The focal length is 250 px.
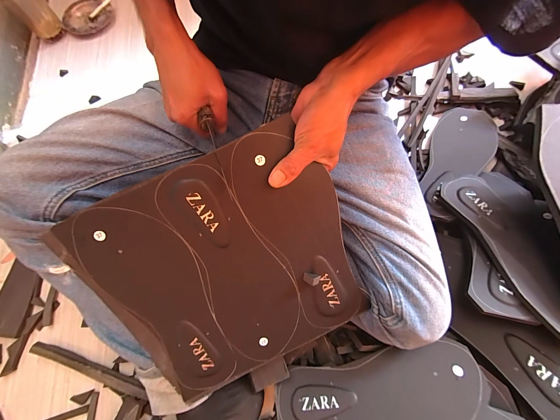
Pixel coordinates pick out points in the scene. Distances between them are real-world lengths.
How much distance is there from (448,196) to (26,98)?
2.832 ft

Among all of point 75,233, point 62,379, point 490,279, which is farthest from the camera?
point 62,379

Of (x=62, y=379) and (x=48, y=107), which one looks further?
(x=48, y=107)

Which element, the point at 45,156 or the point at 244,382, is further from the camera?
the point at 244,382

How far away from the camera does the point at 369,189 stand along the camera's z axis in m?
0.33

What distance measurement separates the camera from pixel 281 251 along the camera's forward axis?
0.944 ft

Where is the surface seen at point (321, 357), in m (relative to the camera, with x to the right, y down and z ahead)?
(0.060, 0.213, 0.365)

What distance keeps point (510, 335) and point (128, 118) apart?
1.861 feet

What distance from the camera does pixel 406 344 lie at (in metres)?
0.30

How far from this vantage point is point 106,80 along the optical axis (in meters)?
0.56

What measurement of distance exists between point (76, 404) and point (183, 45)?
51.5 centimetres

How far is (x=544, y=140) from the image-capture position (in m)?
0.32

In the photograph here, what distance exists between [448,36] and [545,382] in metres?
0.40

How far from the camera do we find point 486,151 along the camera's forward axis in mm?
439

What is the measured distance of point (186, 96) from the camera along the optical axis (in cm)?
28.0

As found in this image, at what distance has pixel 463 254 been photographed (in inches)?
15.08

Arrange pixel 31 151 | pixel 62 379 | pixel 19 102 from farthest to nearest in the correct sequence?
pixel 19 102 > pixel 62 379 > pixel 31 151

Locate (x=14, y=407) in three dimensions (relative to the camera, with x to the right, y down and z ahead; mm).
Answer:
(-398, 295, 377)

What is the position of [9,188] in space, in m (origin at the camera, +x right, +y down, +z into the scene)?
(-0.291, -0.023, 0.271)

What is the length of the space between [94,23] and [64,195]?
556 mm

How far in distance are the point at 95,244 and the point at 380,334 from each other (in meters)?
0.34

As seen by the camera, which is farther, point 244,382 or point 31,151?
point 244,382

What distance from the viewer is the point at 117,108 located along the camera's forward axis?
1.081 feet
